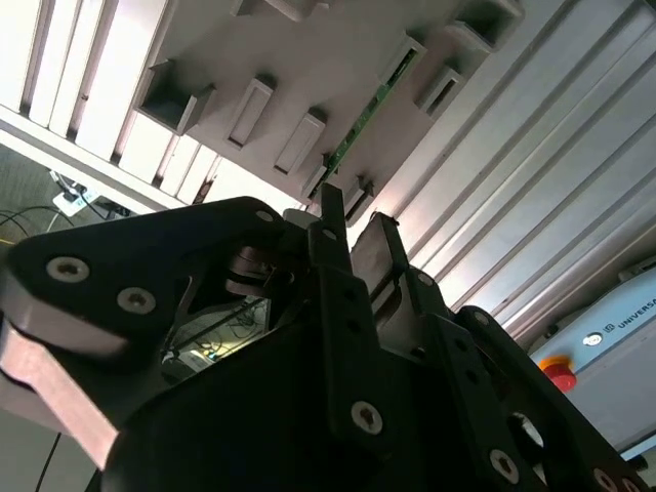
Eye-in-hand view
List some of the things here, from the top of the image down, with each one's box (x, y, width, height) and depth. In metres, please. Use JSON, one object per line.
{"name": "green circuit board", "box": [310, 49, 108, 149], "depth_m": 0.327}
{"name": "white power strip", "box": [52, 190, 47, 27], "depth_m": 1.287}

